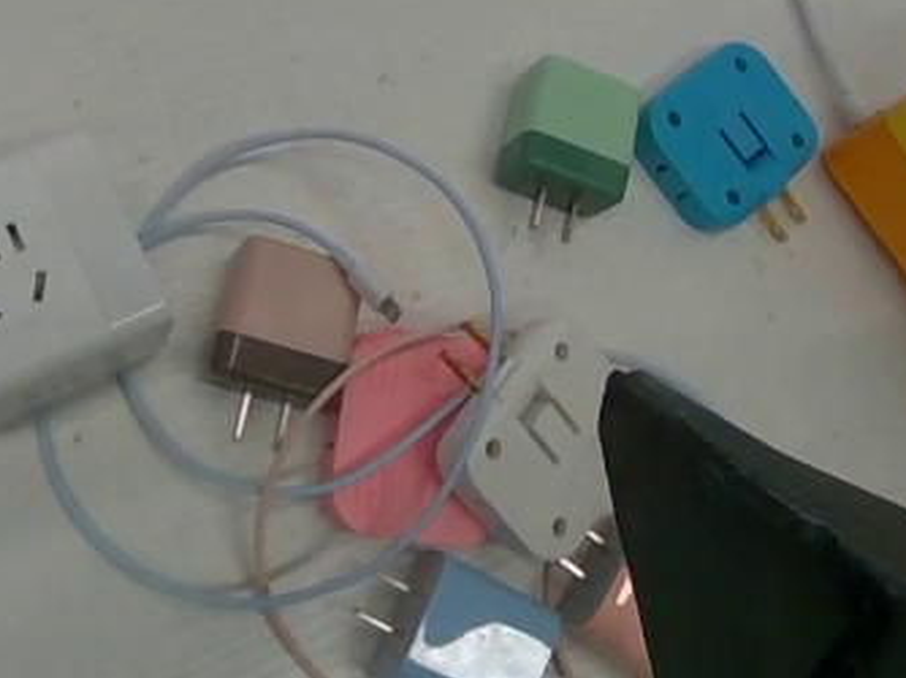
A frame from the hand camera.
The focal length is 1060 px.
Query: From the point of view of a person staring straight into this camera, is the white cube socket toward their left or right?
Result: right
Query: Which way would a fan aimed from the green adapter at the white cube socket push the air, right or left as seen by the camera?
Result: left
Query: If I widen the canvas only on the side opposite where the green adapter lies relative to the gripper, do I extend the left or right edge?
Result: left
